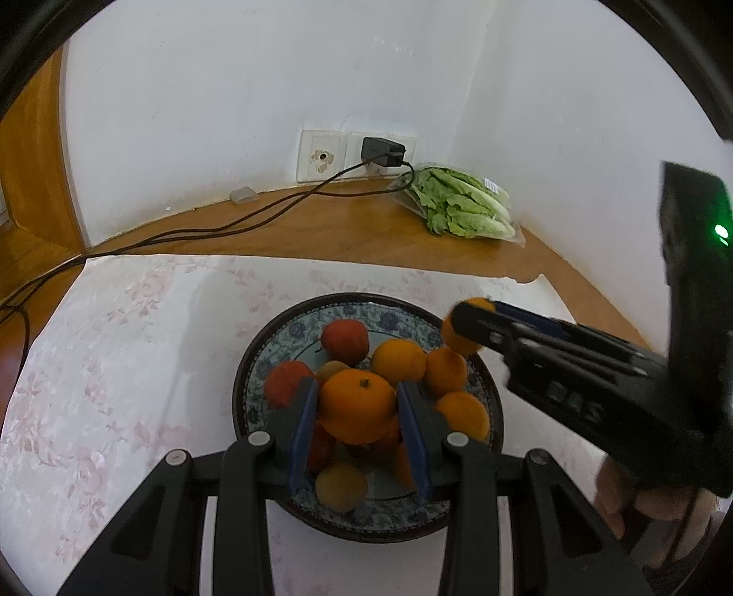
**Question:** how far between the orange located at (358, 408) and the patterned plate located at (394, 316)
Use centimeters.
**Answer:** My estimate is 12.5 cm.

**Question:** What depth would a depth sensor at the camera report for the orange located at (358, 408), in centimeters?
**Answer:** 10.9 cm, roughly.

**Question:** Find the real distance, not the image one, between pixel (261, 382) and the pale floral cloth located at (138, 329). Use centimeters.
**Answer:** I'd say 12.0 cm.

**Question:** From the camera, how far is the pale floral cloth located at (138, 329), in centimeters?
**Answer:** Roughly 17.6 cm.

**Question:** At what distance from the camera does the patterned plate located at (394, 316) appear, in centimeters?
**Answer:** Approximately 22.4 cm.

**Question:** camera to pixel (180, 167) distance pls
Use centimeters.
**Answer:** 27.3 cm or so.

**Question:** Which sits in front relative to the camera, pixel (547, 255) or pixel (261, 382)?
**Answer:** That would be pixel (261, 382).

